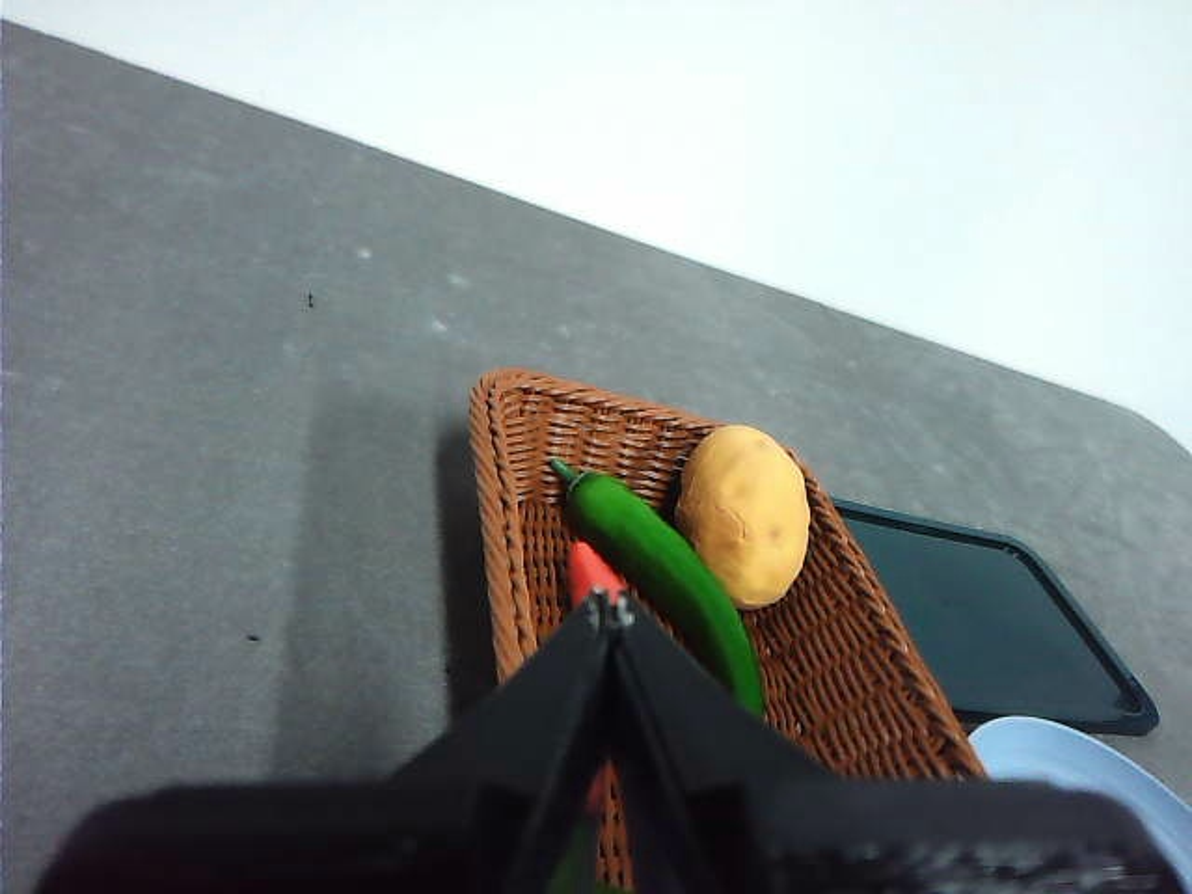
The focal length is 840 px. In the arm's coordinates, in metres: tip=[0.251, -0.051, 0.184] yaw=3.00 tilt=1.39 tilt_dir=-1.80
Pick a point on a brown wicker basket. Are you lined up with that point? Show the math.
Brown wicker basket: at (513, 541)
Spot straight below the gripper: below the picture
Gap right in the picture ≈ 0.008 m
Gap up in the picture ≈ 0.143 m
Picture right, in the arm's axes = (cos(yaw), sin(yaw)) = (cos(3.00), sin(3.00)) = (-0.990, 0.141)
Picture up, in the arm's axes = (-sin(yaw), cos(yaw)) = (-0.141, -0.990)
Move = gap right * picture right + gap up * picture up = 0.008 * (-0.990, 0.141) + 0.143 * (-0.141, -0.990) = (-0.028, -0.140) m
New position = tip + move = (0.251, -0.051) + (-0.028, -0.140) = (0.223, -0.191) m
Length of the move = sqrt((-0.028)^2 + (-0.140)^2) = 0.143 m
Lined up (within 0.02 m)? 0.143 >= 0.02, so no
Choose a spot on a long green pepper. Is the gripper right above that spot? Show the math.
Long green pepper: at (662, 568)
Spot straight below the gripper: below the picture
Gap right in the picture ≈ 0.085 m
Gap up in the picture ≈ 0.195 m
Picture right, in the arm's axes = (cos(yaw), sin(yaw)) = (cos(3.00), sin(3.00)) = (-0.990, 0.141)
Picture up, in the arm's axes = (-sin(yaw), cos(yaw)) = (-0.141, -0.990)
Move = gap right * picture right + gap up * picture up = 0.085 * (-0.990, 0.141) + 0.195 * (-0.141, -0.990) = (-0.112, -0.181) m
New position = tip + move = (0.251, -0.051) + (-0.112, -0.181) = (0.139, -0.232) m
Length of the move = sqrt((-0.112)^2 + (-0.181)^2) = 0.213 m
Lined up (within 0.02 m)? 0.213 >= 0.02, so no
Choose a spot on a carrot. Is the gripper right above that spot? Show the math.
Carrot: at (593, 568)
Spot straight below the gripper: below the picture
Gap right in the picture ≈ 0.051 m
Gap up in the picture ≈ 0.179 m
Picture right, in the arm's axes = (cos(yaw), sin(yaw)) = (cos(3.00), sin(3.00)) = (-0.990, 0.141)
Picture up, in the arm's axes = (-sin(yaw), cos(yaw)) = (-0.141, -0.990)
Move = gap right * picture right + gap up * picture up = 0.051 * (-0.990, 0.141) + 0.179 * (-0.141, -0.990) = (-0.076, -0.170) m
New position = tip + move = (0.251, -0.051) + (-0.076, -0.170) = (0.175, -0.221) m
Length of the move = sqrt((-0.076)^2 + (-0.170)^2) = 0.186 m
Lined up (within 0.02 m)? 0.186 >= 0.02, so no
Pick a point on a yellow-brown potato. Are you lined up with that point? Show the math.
Yellow-brown potato: at (744, 513)
Spot straight below the gripper: below the picture
Gap right in the picture ≈ 0.112 m
Gap up in the picture ≈ 0.213 m
Picture right, in the arm's axes = (cos(yaw), sin(yaw)) = (cos(3.00), sin(3.00)) = (-0.990, 0.141)
Picture up, in the arm's axes = (-sin(yaw), cos(yaw)) = (-0.141, -0.990)
Move = gap right * picture right + gap up * picture up = 0.112 * (-0.990, 0.141) + 0.213 * (-0.141, -0.990) = (-0.141, -0.195) m
New position = tip + move = (0.251, -0.051) + (-0.141, -0.195) = (0.110, -0.246) m
Length of the move = sqrt((-0.141)^2 + (-0.195)^2) = 0.241 m
Lined up (within 0.02 m)? 0.241 >= 0.02, so no
